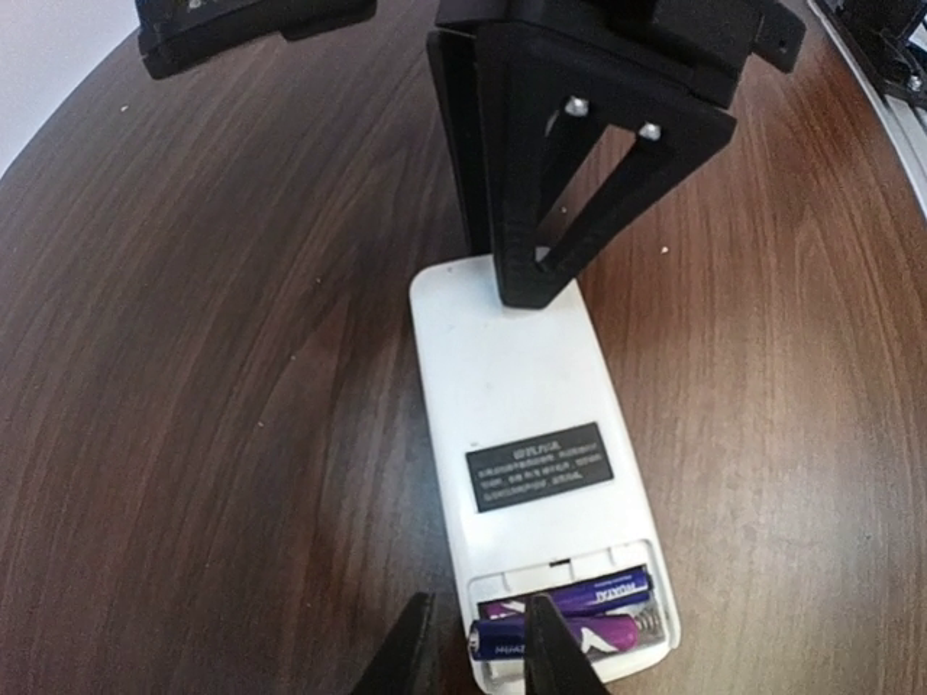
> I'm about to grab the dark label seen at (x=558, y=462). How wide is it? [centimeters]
Probably around 1.6 cm.
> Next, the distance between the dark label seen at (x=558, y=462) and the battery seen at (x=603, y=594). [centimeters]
Roughly 3.7 cm.
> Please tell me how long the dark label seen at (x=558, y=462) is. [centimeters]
That's around 3.6 cm.
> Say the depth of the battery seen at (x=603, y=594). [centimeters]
The depth is 11.0 cm.
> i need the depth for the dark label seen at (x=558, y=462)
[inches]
4.9 in.
